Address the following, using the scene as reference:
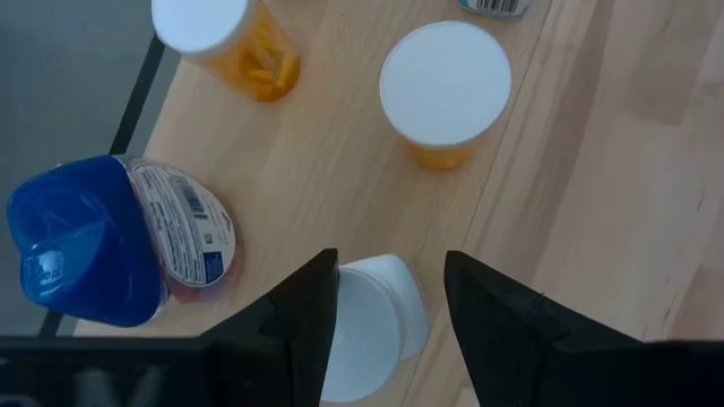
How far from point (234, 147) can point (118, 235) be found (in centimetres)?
9.6

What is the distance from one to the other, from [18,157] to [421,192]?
187.5 centimetres

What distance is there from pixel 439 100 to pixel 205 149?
0.479ft

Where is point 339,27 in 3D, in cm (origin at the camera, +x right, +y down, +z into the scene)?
(-1.4, -9.9, 20.1)

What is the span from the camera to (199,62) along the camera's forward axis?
0.155 meters

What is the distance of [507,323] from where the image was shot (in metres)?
0.071

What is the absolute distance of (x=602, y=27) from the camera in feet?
1.031

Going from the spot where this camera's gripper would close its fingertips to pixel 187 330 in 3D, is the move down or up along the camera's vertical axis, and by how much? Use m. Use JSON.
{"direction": "down", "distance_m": 0.051}

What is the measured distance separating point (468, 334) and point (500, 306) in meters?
0.019

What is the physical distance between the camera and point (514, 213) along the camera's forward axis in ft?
1.040

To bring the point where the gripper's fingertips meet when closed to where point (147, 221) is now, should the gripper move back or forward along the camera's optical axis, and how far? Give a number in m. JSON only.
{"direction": "forward", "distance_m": 0.028}

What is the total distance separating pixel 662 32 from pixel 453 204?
0.280 meters

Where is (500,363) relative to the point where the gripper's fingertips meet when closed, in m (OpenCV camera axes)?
(0.018, 0.013, -0.035)

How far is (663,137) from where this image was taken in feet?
0.981

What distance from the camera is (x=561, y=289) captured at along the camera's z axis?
306 mm

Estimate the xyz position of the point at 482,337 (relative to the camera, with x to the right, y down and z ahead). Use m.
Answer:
(0.026, 0.029, 0.082)

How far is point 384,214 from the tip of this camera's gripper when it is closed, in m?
0.082

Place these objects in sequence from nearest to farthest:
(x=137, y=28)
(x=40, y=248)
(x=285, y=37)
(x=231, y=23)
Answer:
1. (x=40, y=248)
2. (x=231, y=23)
3. (x=285, y=37)
4. (x=137, y=28)

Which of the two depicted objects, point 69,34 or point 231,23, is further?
point 69,34

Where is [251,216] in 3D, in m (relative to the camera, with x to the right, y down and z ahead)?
(-0.062, 0.005, 0.203)

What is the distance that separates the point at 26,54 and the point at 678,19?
2.035 metres

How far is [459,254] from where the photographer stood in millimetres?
102

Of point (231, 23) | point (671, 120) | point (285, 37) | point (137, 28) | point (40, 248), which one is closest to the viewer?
point (40, 248)

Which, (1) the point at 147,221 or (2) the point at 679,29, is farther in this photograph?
(2) the point at 679,29

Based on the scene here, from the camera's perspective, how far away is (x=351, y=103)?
197mm

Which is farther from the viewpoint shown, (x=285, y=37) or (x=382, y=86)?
(x=285, y=37)

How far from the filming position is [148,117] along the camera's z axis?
4.380ft
